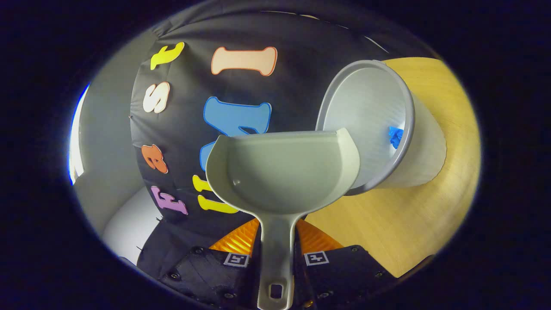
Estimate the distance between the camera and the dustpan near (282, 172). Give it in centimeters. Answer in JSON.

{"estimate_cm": 17.1}

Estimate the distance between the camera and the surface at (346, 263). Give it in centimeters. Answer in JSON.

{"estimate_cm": 5.7}

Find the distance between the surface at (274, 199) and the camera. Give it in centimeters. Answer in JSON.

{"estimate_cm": 15.9}

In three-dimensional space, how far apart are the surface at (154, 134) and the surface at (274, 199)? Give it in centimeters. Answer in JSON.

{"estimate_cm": 58.2}

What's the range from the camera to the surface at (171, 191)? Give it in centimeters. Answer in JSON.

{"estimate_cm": 53.9}

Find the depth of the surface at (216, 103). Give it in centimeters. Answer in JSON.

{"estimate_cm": 40.2}

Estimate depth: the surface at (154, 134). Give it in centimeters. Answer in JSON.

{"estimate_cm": 41.3}

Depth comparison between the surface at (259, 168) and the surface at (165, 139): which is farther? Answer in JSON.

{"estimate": "surface at (165, 139)"}

